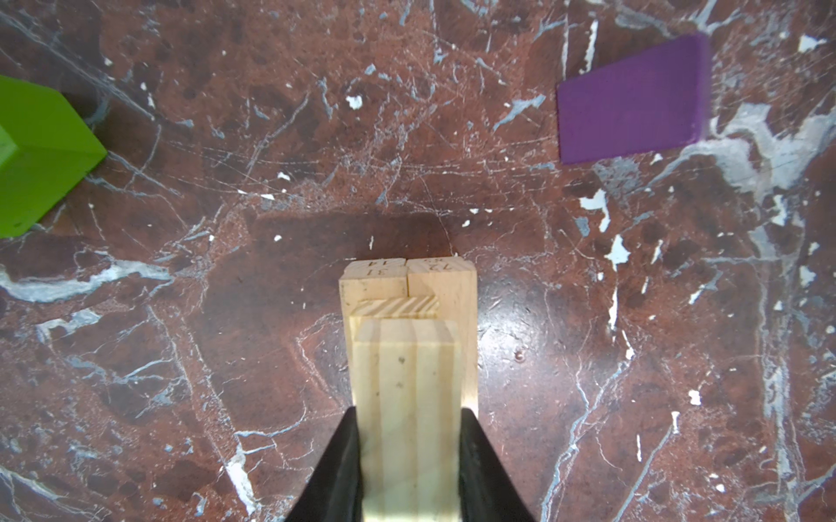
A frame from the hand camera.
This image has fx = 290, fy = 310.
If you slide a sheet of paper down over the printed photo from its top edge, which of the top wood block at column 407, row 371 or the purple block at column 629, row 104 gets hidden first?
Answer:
The purple block.
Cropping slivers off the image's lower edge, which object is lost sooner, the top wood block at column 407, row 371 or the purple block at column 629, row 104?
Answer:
The top wood block.
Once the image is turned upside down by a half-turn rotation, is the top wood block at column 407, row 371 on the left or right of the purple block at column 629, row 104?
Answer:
Right.
